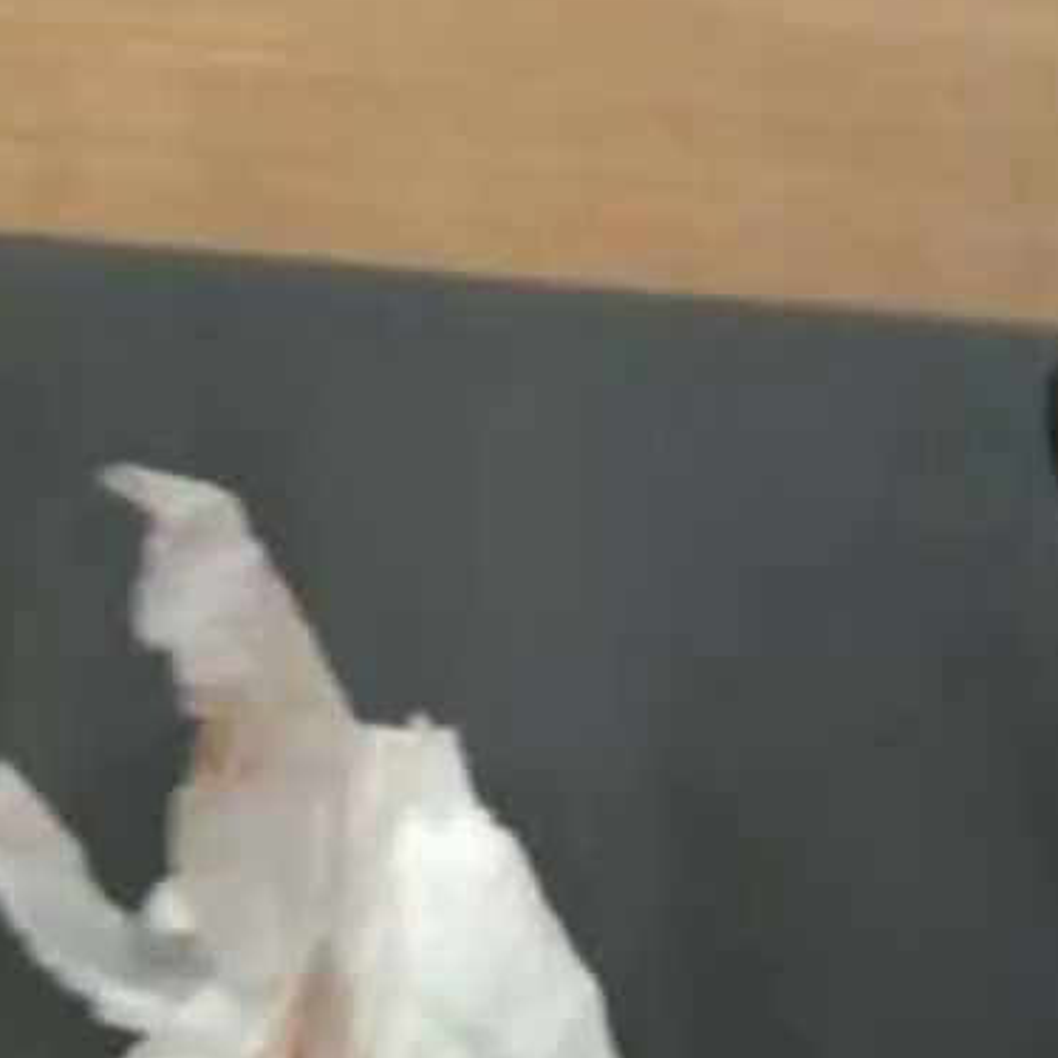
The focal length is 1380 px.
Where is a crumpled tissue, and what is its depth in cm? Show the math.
Pixel: (332, 1005)
Edges: (39, 965), (522, 843)
Apparent size = √((522 - 39)² + (965 - 843)²) = 498 px
True size ≈ 5.1 cm
Distance = focal length × true size / apparent size = 1380 × 5.1 / 498 = 14.1 cm
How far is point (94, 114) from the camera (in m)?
0.25
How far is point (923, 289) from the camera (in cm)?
25.2
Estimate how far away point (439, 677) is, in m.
0.19
